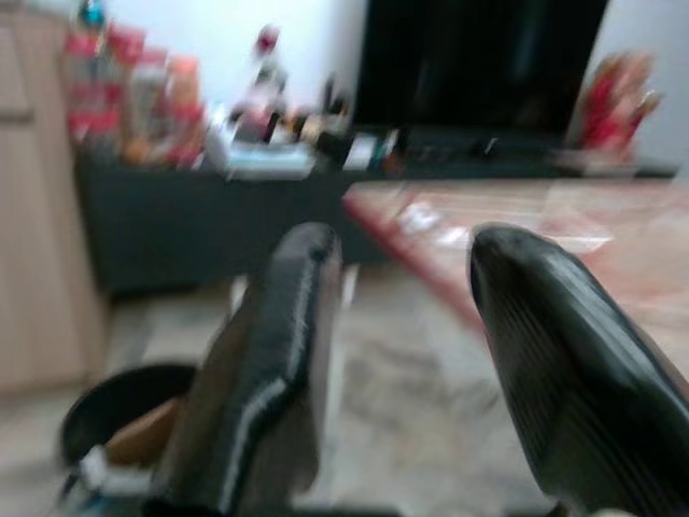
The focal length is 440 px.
Looking through the camera, the spot at pixel [410, 447] is about 100.2 cm away.
The spot at pixel [61, 50] is at a depth of 100.0 cm.
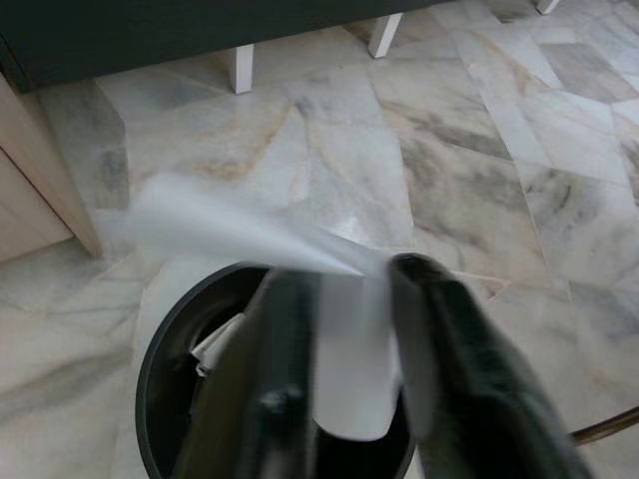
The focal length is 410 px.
Looking through the camera, the spot at pixel [140, 153] is about 78.5 cm away.
The spot at pixel [559, 265] is at a depth of 86.8 cm.
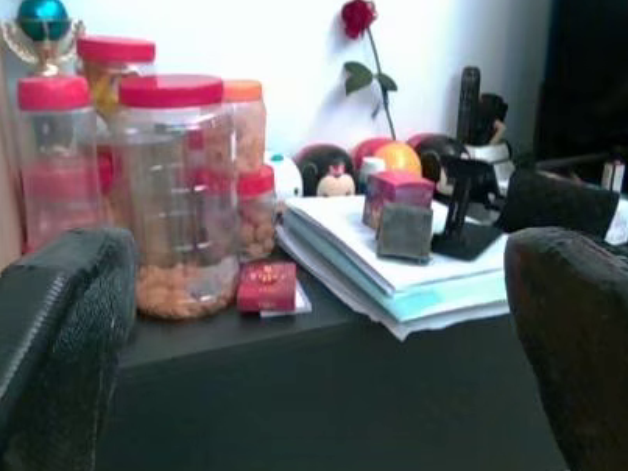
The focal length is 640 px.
Looking through the camera, the spot at pixel [299, 103] is about 99.2 cm away.
The spot at pixel [354, 3] is at a depth of 96.5 cm.
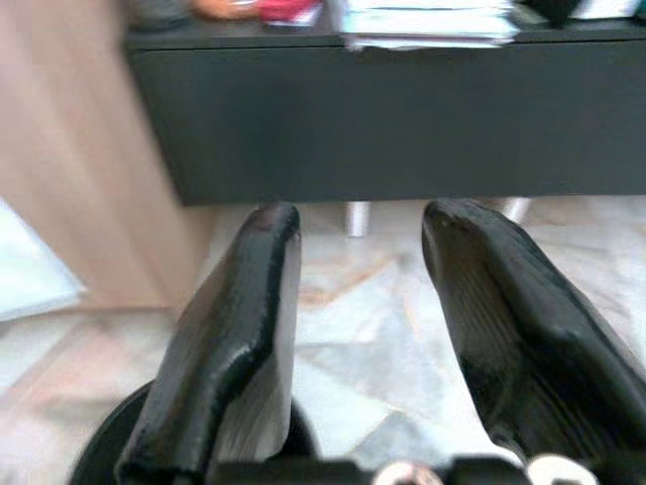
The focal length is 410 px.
Looking through the camera, the spot at pixel [366, 220] is about 100.3 cm away.
The spot at pixel [473, 382] is at a depth of 7.7 cm.
